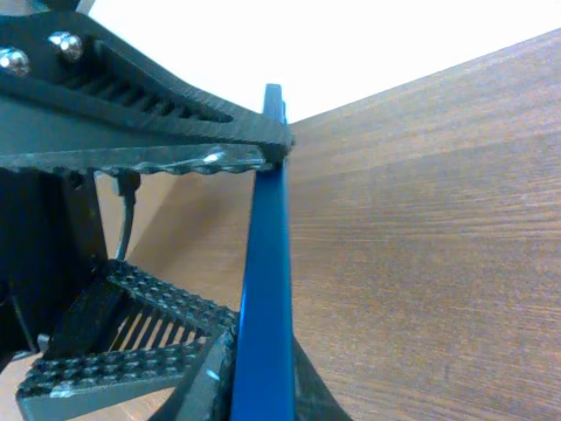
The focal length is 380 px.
How far off is the point at (346,195) from whoever took this picture?
The point at (346,195) sits about 46.6 cm away.
How far off is the point at (113,315) from whoever took this picture?
The point at (113,315) sits about 14.5 cm away.
How far off is the point at (151,284) from whoever took this picture?
The point at (151,284) sits about 15.7 cm away.
How far off is the point at (224,221) from whoever took this picture?
The point at (224,221) sits about 63.5 cm away.
How far off is the point at (267,365) from whoever took this picture?
The point at (267,365) sits about 6.6 cm away.
